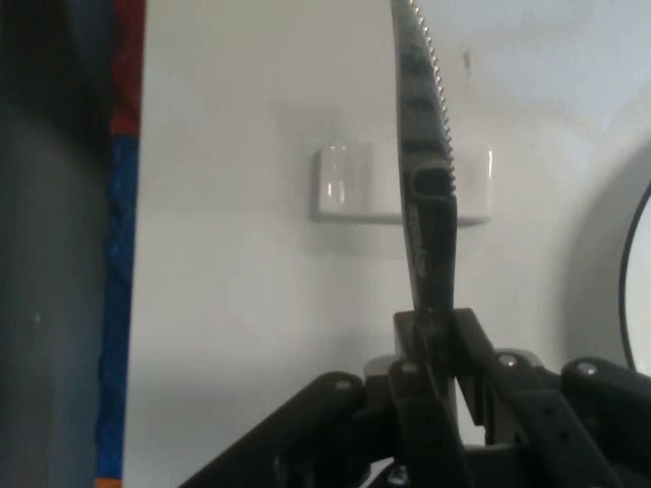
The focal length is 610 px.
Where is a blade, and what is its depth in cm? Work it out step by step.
Location: (423, 132)
Edge pixels: (398, 157), (451, 154)
Apparent span = √((451 − 398)² + (157 − 154)²) = 53 px
Physical span ≈ 1.4 cm
Depth = focal length × physical span ÷ apparent span = 610 × 1.4 ÷ 53 = 16.1 cm
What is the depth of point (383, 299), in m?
0.27
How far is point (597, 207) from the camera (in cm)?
26.2
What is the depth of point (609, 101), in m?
0.26
